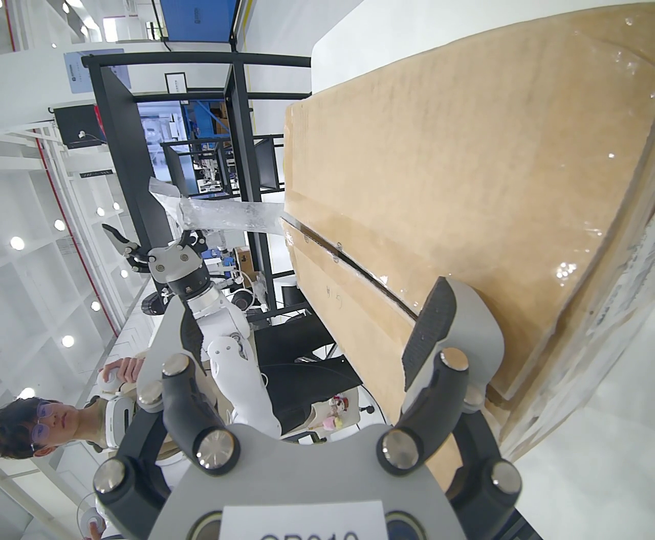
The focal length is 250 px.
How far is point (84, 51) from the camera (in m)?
2.18
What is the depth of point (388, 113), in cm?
12.2
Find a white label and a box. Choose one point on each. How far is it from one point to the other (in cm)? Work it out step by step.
White label: pixel (342, 520), depth ≈ 4.5 cm
Box: pixel (515, 182), depth ≈ 7.4 cm
Difference in the image plane ≈ 9.3 cm
Depth difference = 7.4 - 4.5 = 2.9 cm
Total distance = √(difference in the image plane² + depth difference²) = √(9.3² + 2.9²) = 9.7 cm
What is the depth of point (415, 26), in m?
0.28
